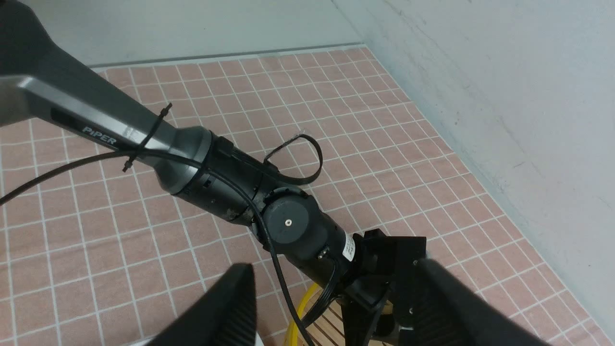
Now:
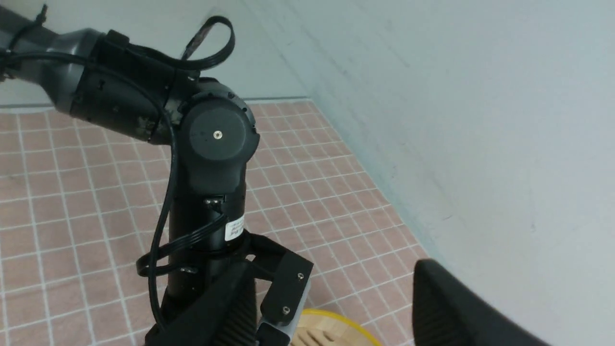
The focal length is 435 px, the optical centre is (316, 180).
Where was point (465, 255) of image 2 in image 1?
[538, 203]
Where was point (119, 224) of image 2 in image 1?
hidden
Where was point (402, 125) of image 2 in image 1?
[467, 65]
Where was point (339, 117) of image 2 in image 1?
[396, 61]
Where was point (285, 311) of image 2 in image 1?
moved
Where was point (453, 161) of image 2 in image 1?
[525, 101]
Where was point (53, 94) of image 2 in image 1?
moved
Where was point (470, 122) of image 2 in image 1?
[546, 56]
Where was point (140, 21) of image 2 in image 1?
out of view
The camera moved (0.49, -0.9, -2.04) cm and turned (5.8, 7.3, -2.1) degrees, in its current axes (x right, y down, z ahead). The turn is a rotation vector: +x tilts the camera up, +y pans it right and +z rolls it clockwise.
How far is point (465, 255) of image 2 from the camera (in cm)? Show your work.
Same point in image 1: (538, 203)
Lens distortion: small
Corrected for the turn = (538, 203) rotated by (-5.8, -7.3, 2.1) degrees = (472, 252)
Shift in x = 472 - 465 = 7 px, too small to triangulate
Estimated depth: about 73.5 cm
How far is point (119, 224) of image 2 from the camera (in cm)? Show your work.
Same point in image 1: hidden, so can't triangulate
Estimated depth: about 64.2 cm
